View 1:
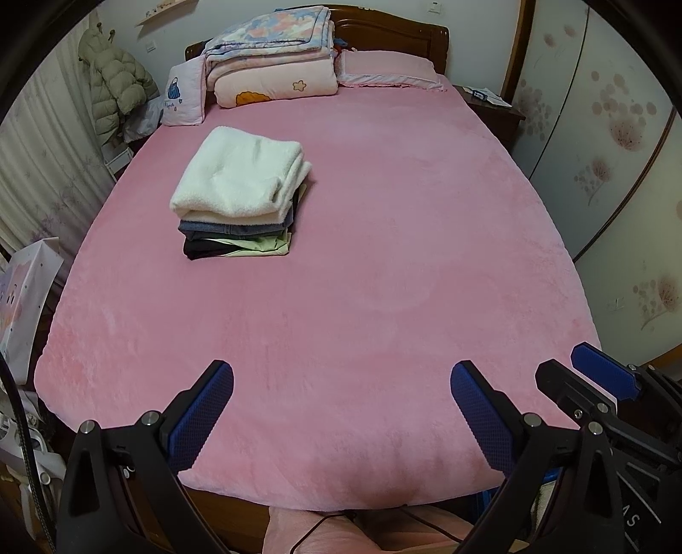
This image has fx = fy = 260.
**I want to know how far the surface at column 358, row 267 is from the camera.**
Roughly 54 cm.

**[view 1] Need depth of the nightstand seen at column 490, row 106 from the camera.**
Roughly 124 cm.

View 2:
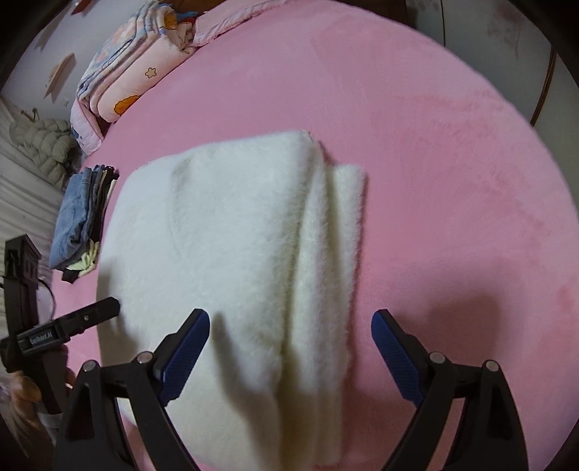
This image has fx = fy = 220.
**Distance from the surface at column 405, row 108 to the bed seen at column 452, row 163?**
Roughly 9 cm.

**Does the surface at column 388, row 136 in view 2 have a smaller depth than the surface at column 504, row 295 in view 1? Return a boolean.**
True

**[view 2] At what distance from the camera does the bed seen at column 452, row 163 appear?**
Roughly 14 cm.

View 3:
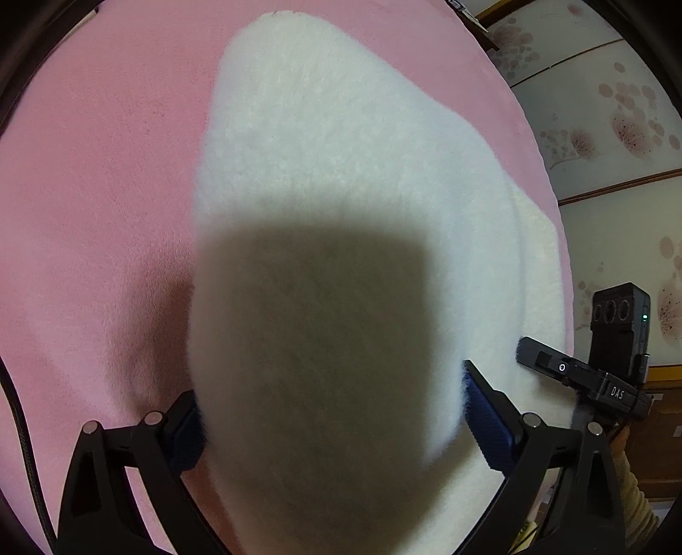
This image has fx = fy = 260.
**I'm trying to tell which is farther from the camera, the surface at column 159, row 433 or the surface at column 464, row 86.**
The surface at column 464, row 86.

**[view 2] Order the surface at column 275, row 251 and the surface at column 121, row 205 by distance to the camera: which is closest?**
The surface at column 275, row 251.

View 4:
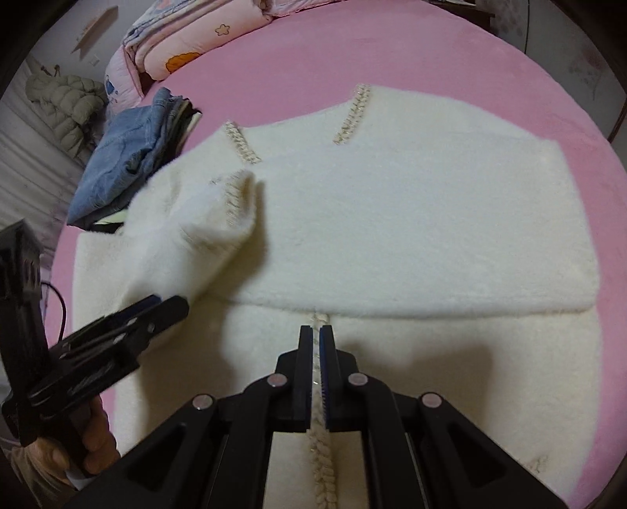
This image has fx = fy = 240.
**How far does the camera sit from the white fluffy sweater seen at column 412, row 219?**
Roughly 17 cm.

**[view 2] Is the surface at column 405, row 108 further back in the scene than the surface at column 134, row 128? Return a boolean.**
False

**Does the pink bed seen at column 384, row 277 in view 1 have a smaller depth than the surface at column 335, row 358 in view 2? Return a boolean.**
False

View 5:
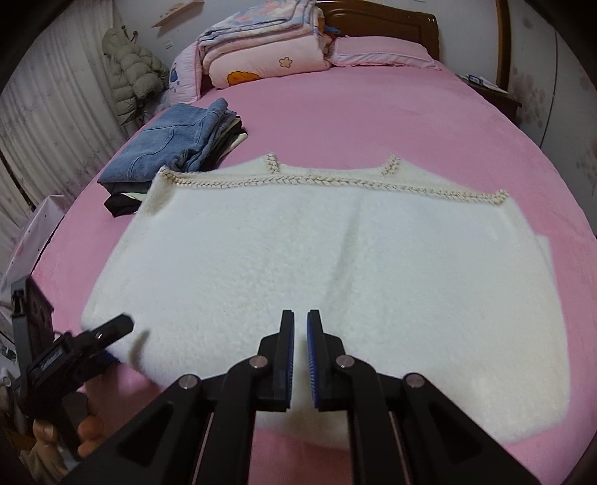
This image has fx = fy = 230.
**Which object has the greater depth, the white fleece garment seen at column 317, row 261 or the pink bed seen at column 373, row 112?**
The pink bed.

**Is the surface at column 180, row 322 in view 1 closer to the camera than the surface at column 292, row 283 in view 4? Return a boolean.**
False

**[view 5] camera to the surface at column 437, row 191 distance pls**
Roughly 24 cm.

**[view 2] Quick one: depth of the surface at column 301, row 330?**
Roughly 12 cm.

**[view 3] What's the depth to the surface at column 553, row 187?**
Roughly 24 cm.

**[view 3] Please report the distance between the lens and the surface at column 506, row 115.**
Roughly 20 cm.

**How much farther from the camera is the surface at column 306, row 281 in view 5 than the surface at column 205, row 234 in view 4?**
3 cm.

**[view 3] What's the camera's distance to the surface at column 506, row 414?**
Roughly 7 cm.

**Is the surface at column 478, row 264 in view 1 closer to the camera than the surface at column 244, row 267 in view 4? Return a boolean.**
False

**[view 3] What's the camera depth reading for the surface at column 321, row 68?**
Roughly 8 cm.

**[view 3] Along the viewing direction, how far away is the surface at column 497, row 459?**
Roughly 6 cm.

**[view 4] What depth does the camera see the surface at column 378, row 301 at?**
Roughly 16 cm.

